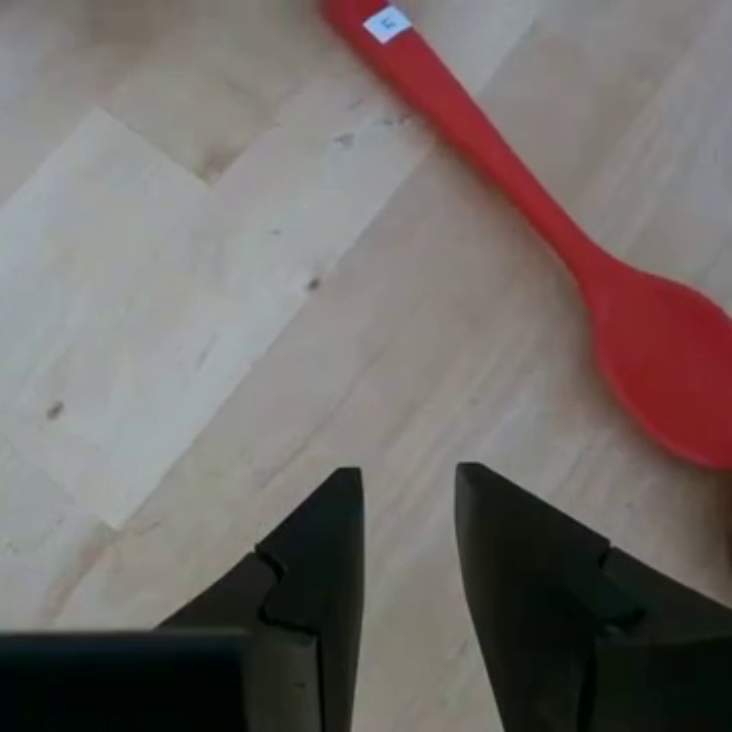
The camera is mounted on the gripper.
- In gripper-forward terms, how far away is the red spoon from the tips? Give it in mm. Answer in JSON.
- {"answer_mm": 81}
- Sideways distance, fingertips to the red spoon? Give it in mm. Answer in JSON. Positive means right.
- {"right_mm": 88}
